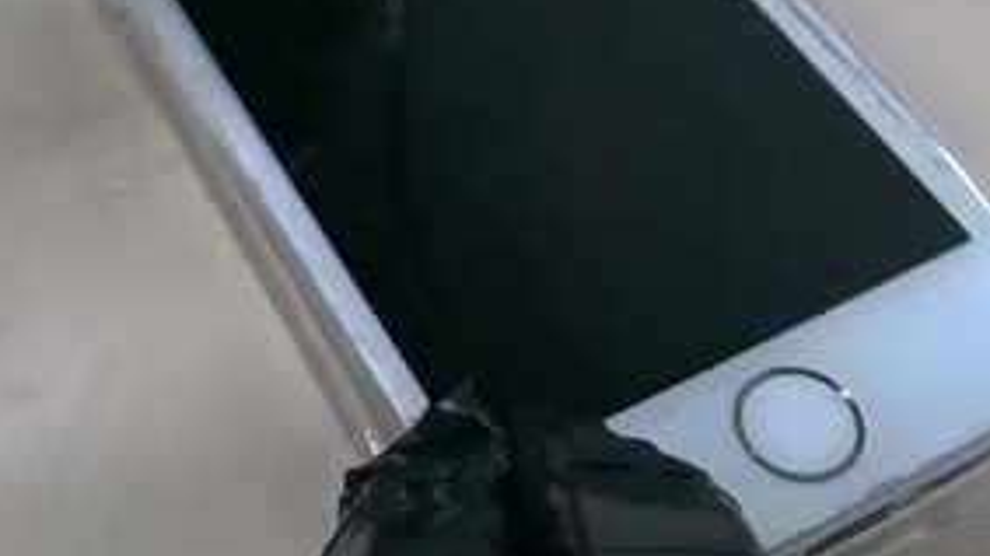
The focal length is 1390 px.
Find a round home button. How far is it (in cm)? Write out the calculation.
Position in the image: (802, 424)
Opposite edges: (736, 424), (862, 424)
Span in pixels = 862 - 736 = 126 px
Physical span ≈ 1.0 cm
Distance = focal length * physical span / span in pixels = 1390 * 1.0 / 126 = 11.0 cm
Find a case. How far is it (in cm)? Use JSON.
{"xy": [956, 512], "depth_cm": 11.1}
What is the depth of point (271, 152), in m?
0.13
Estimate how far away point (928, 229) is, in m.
0.12
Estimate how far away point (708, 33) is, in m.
0.13
